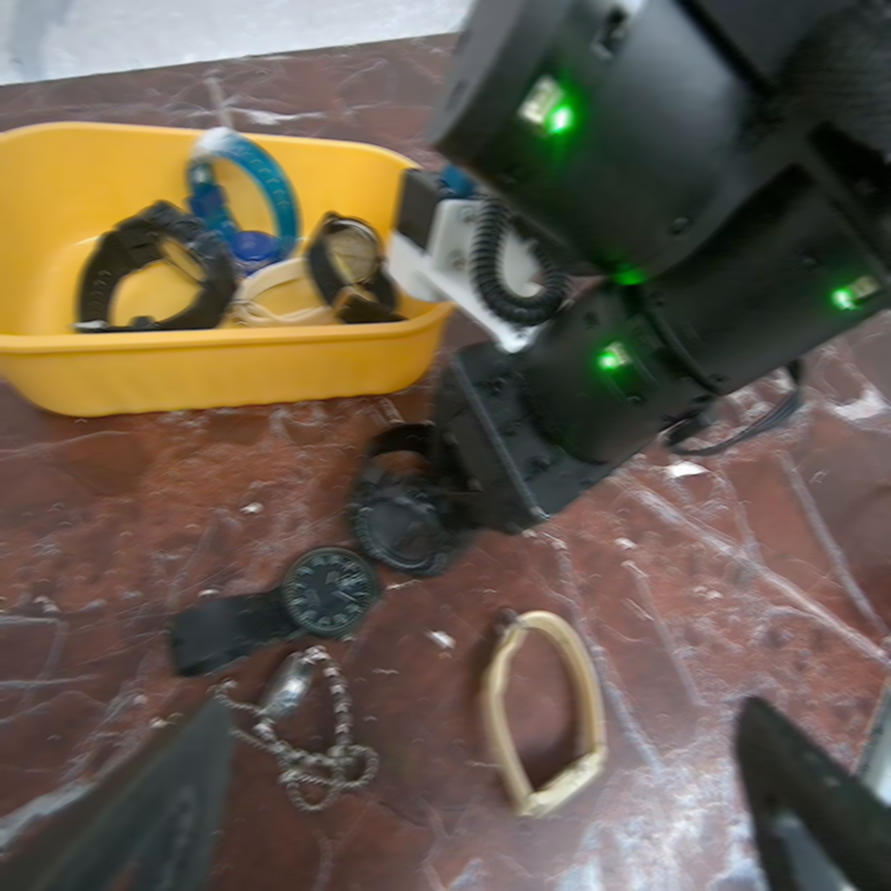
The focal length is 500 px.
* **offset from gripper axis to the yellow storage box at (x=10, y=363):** 20.4 centimetres to the left, 2.1 centimetres up.
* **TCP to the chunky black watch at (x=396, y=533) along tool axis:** 13.1 centimetres.
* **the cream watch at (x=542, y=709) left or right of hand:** Right.
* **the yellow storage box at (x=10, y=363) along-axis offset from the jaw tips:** 14.2 centimetres.
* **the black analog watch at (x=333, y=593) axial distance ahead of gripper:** 11.4 centimetres.
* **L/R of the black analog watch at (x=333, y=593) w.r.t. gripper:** Left.
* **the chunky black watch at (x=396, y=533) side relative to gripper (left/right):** Left.
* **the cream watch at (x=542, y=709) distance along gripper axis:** 9.2 centimetres.
